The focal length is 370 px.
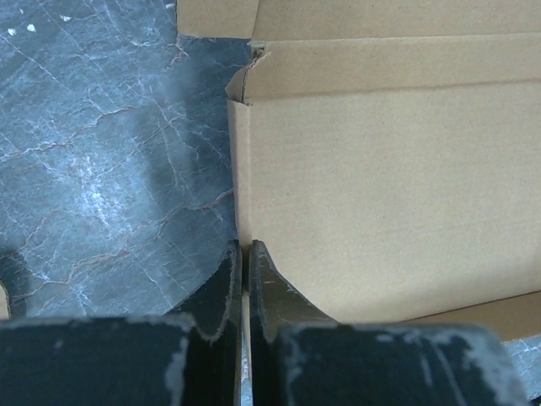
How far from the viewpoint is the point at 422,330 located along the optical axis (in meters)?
0.033

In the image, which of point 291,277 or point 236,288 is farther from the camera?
point 291,277

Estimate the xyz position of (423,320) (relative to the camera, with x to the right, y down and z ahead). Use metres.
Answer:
(0.088, 0.068, 0.216)

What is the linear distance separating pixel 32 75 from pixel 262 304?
13.3 centimetres

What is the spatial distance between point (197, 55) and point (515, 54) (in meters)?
0.154

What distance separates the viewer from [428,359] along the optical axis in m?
0.032

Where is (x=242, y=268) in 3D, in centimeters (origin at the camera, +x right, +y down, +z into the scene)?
(-0.9, 2.1, 11.8)

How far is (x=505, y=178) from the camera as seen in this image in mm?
208

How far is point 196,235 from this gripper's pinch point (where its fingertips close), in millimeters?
35

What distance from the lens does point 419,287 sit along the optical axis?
21.0 cm

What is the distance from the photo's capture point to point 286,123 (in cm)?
16.1

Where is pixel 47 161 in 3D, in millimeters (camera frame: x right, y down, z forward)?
(-94, -17, 149)

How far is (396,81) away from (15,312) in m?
0.204

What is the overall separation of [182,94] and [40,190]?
7.3 cm

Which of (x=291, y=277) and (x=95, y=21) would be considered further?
(x=291, y=277)

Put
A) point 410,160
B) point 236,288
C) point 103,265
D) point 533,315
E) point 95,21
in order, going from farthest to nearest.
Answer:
point 533,315
point 410,160
point 103,265
point 95,21
point 236,288

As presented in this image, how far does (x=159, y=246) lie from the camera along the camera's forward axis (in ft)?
0.555

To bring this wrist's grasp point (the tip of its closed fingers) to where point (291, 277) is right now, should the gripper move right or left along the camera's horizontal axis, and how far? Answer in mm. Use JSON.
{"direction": "right", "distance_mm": 20}

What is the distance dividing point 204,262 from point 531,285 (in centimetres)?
20.7

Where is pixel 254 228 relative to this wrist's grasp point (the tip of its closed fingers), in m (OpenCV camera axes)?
(0.002, -0.007, 0.019)

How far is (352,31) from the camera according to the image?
157 millimetres

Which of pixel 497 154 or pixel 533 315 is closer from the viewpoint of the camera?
pixel 497 154

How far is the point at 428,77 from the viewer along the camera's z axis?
0.176 meters

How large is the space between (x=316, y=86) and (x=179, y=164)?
7.0 cm

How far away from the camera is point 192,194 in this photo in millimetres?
168

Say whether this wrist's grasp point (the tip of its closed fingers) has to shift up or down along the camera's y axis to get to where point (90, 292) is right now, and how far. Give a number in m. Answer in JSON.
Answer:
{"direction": "down", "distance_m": 0.022}

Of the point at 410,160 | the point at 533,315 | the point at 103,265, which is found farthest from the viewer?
the point at 533,315
